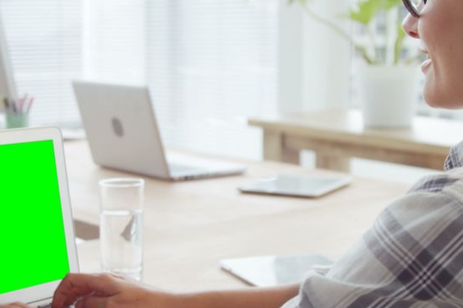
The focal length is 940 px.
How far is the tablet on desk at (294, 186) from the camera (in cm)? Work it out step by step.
Endpoints: (240, 186), (347, 186)
True size: about 25.0 cm
Size in the image = 347 - 240 = 107 px
Depth = focal length * true size / size in the image = 940 * 25.0 / 107 = 219.6 cm
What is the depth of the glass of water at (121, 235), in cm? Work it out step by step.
Endpoints: (121, 178), (120, 276)
True size: about 14.7 cm
Size in the image = sqrt((121 - 120)^2 + (276 - 178)^2) = 98 px
Depth = focal length * true size / size in the image = 940 * 14.7 / 98 = 141.0 cm
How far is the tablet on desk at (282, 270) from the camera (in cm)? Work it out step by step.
Endpoints: (220, 268), (332, 261)
True size: about 17.7 cm
Size in the image = sqrt((332 - 220)^2 + (268 - 261)^2) = 112 px
Depth = focal length * true size / size in the image = 940 * 17.7 / 112 = 148.6 cm
